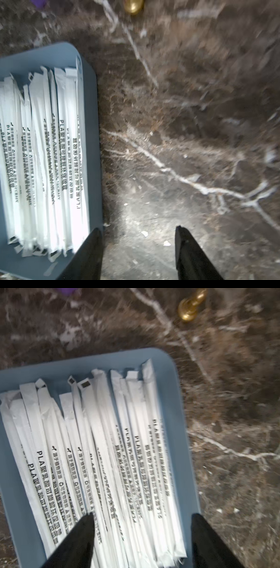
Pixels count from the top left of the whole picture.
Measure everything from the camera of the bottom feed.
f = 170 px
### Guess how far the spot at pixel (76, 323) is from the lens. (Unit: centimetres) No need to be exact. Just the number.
19

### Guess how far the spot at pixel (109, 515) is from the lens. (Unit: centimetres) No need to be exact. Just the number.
20

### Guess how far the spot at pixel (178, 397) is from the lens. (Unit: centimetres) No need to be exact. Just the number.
19

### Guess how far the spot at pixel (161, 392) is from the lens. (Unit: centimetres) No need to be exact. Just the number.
21

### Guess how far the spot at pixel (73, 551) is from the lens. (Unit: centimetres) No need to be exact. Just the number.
7

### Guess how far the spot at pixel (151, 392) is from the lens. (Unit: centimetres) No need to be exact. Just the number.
21

